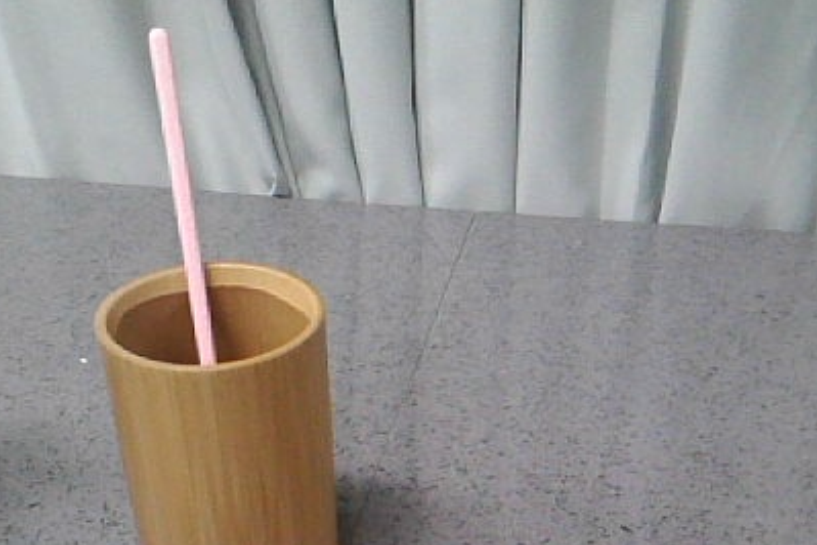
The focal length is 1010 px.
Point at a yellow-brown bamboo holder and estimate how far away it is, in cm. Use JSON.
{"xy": [226, 443], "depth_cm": 34.8}
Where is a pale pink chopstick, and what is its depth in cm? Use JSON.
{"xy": [162, 68], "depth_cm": 35.1}
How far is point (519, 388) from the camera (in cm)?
56.7
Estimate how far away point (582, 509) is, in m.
0.48
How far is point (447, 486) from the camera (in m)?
0.49
